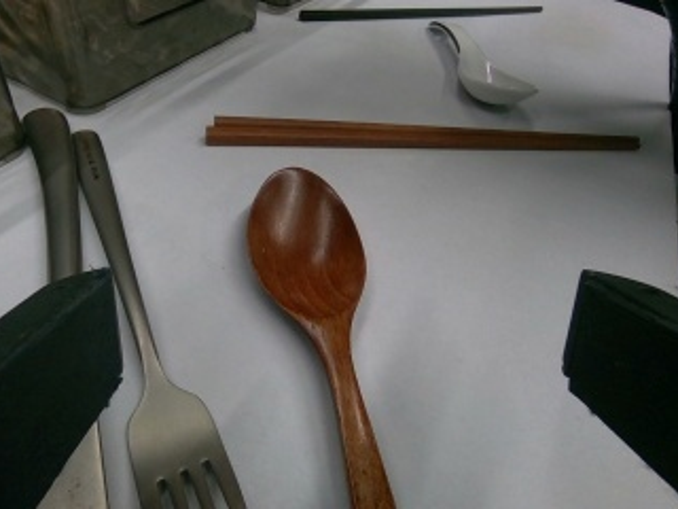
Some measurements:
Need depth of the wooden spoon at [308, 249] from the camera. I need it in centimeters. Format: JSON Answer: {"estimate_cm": 16.5}
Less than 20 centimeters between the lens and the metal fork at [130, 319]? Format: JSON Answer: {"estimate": true}
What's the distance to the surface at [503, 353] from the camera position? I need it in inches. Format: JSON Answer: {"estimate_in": 6.5}
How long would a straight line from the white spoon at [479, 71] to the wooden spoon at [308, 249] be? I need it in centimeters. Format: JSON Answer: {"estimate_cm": 19.0}
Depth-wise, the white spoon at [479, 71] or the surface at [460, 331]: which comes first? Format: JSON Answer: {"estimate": "surface at [460, 331]"}
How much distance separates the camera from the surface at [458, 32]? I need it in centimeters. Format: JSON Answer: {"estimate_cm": 32.1}
